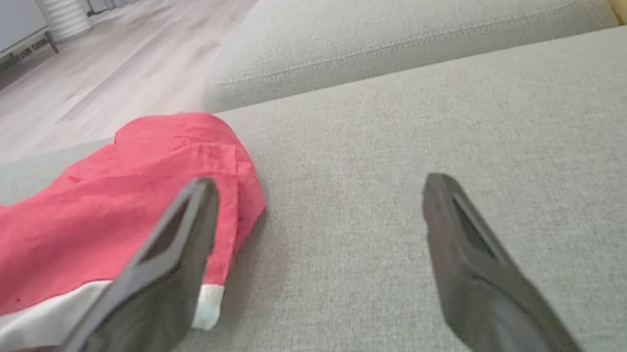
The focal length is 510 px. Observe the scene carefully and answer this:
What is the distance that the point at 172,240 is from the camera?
9.2 cm

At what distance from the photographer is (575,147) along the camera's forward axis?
0.920 ft

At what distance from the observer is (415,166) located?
0.997 ft

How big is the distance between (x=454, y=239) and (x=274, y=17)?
0.765m

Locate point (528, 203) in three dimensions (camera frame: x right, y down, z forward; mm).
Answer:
(106, 14, 253)

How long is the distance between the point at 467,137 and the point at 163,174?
7.17 inches

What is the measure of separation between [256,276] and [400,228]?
78mm

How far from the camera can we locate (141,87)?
1966mm

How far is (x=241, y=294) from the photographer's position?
0.255 m

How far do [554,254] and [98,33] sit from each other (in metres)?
3.513

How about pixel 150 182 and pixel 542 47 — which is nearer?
pixel 150 182

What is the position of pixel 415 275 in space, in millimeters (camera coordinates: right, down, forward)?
(46, 46, 235)

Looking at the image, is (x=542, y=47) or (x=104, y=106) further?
(x=104, y=106)

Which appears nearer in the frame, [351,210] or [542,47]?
[351,210]

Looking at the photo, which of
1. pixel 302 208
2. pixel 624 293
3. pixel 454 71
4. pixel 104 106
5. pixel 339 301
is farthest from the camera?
pixel 104 106

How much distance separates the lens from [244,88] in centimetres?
69.0

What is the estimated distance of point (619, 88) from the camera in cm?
32.1

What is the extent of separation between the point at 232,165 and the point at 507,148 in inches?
6.20

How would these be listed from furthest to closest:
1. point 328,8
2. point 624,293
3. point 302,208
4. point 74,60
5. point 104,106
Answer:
1. point 74,60
2. point 104,106
3. point 328,8
4. point 302,208
5. point 624,293

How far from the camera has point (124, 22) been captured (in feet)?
11.154

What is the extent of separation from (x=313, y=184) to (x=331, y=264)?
0.236 ft

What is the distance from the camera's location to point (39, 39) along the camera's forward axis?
308.2 cm

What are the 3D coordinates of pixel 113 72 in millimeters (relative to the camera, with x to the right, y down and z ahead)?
(-911, -470, 2299)
